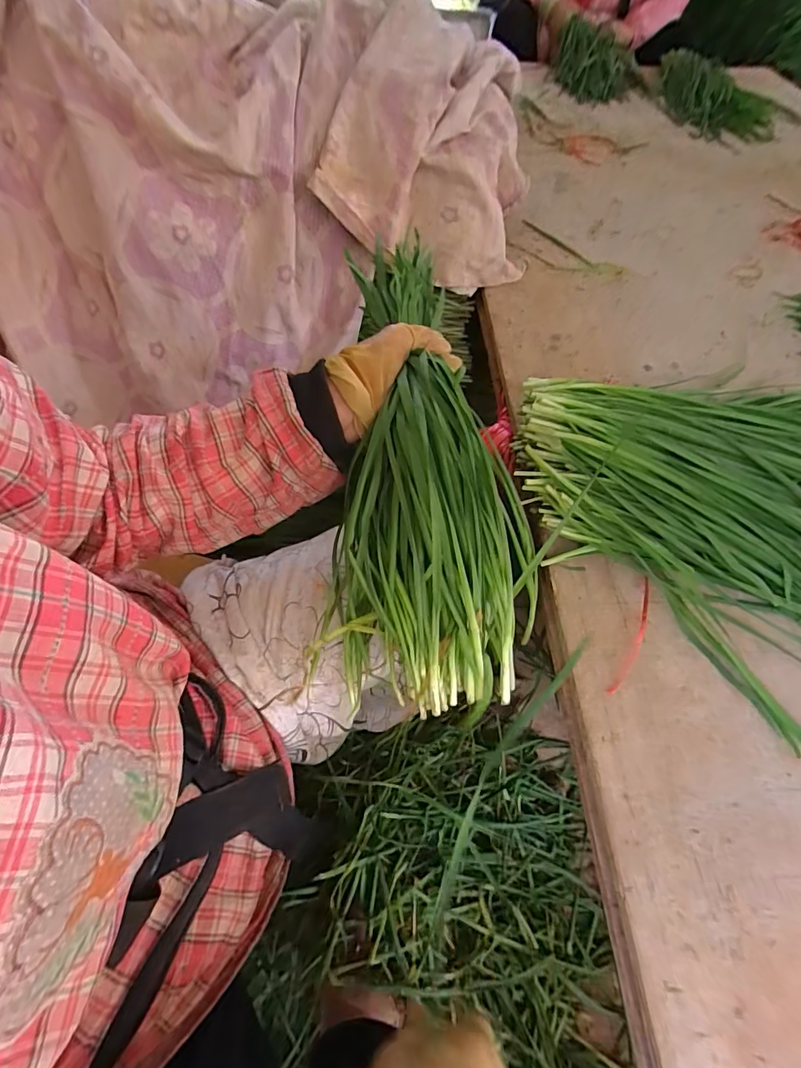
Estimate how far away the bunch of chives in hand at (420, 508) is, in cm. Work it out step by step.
Endpoints: (448, 292), (420, 715)
True size ≈ 32.7 cm
Size in pixels = √((448 - 420)² + (715 - 292)²) = 424 px
Focal length ≈ 440 px
Depth = focal length × true size / size in pixels = 440 × 32.7 / 424 = 33.9 cm
